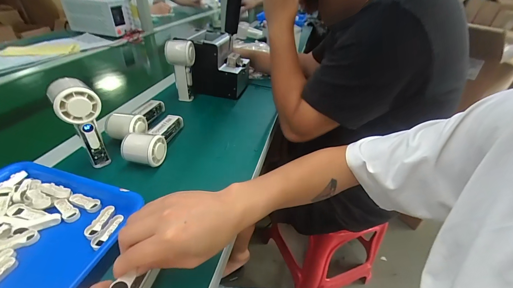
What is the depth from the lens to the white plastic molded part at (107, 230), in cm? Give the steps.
Edge pixels: (91, 247), (123, 216)
Physical span across the view ≈ 6.2 cm
Span in pixels = √((123 - 91)² + (247 - 216)²) = 45 px
Focal length ≈ 240 px
Distance = focal length × physical span / span in pixels = 240 × 6.2 / 45 = 33.1 cm
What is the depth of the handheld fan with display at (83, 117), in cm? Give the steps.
Edge pixels: (51, 82), (110, 163)
Physical span across the view ≈ 16.8 cm
Span in pixels = √((110 - 51)² + (163 - 82)²) = 100 px
Distance = focal length × physical span / span in pixels = 240 × 16.8 / 100 = 40.3 cm
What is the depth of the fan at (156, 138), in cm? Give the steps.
Edge pixels: (121, 154), (183, 124)
Physical span across the view ≈ 13.9 cm
Span in pixels = √((183 - 121)² + (154 - 124)²) = 69 px
Distance = focal length × physical span / span in pixels = 240 × 13.9 / 69 = 48.3 cm
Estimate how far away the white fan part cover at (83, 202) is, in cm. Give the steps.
Edge pixels: (69, 198), (100, 207)
Physical span across the view ≈ 5.1 cm
Span in pixels = √((100 - 69)² + (207 - 198)²) = 32 px
Distance = focal length × physical span / span in pixels = 240 × 5.1 / 32 = 38.2 cm
